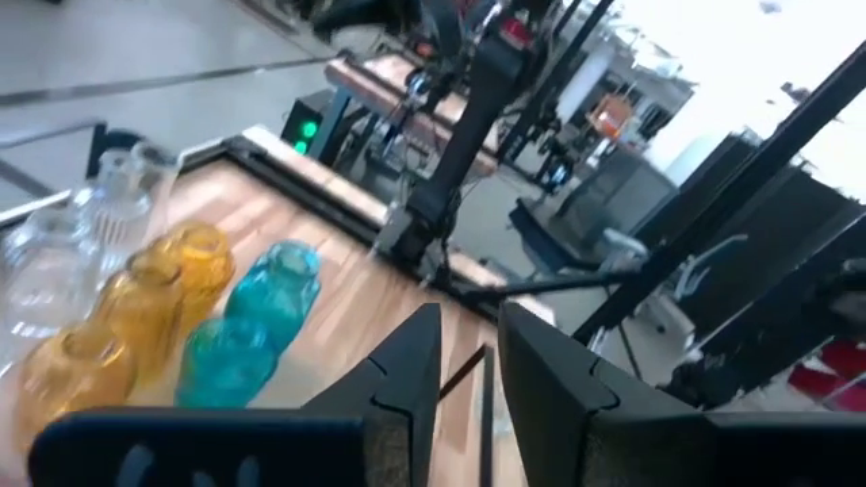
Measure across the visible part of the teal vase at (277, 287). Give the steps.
Actual span ≈ 6.3 cm
Edges: (250, 269), (311, 310)
Apparent span = √((311 - 250)² + (310 - 269)²) = 73 px
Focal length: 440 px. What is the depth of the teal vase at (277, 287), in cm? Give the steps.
Distance from the camera = focal length × actual span / apparent span = 440 × 6.3 / 73 = 38.0 cm
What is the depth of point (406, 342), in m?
0.080
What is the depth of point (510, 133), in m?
2.294
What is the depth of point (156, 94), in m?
2.568
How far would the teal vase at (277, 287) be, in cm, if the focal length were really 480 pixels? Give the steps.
Distance from the camera = focal length × actual span / apparent span = 480 × 6.3 / 73 = 41.4 cm
